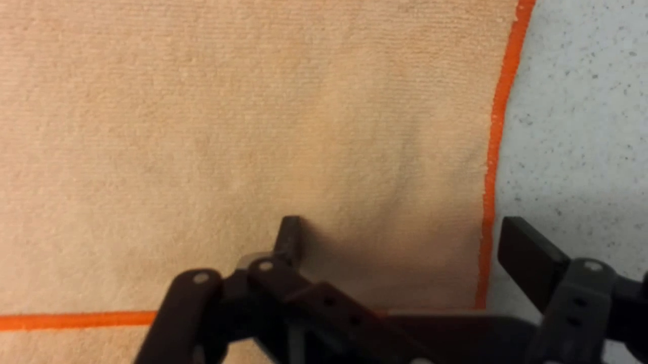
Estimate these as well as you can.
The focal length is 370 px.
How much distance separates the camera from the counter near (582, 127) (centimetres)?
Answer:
Around 17.3 cm.
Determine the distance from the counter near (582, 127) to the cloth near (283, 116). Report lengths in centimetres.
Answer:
My estimate is 13.8 cm.
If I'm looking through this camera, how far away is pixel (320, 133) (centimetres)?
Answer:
About 16.0 cm from the camera.
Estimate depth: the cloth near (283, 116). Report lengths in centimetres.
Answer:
It's 15.7 cm away.
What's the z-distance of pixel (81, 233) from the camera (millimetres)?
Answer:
Estimated at 158 mm.
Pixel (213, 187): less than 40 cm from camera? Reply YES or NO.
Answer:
YES.
